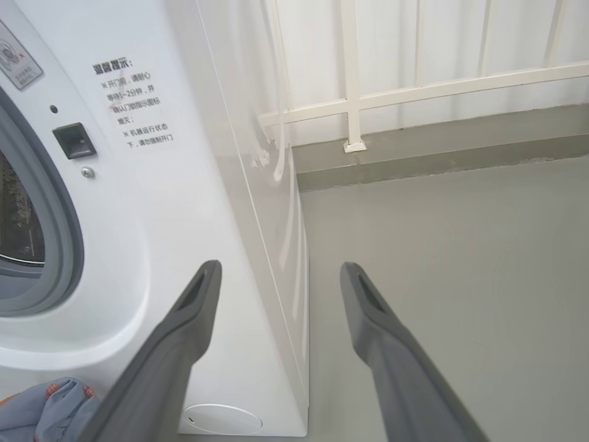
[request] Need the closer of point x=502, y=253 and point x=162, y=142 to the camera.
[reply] point x=162, y=142
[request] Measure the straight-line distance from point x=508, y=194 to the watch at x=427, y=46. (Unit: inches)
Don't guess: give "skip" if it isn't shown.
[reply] skip
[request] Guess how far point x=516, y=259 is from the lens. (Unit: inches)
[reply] around 25 inches
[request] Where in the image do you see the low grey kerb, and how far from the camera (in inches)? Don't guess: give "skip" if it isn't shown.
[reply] x=461, y=153, 37 inches
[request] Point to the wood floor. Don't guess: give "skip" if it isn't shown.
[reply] skip
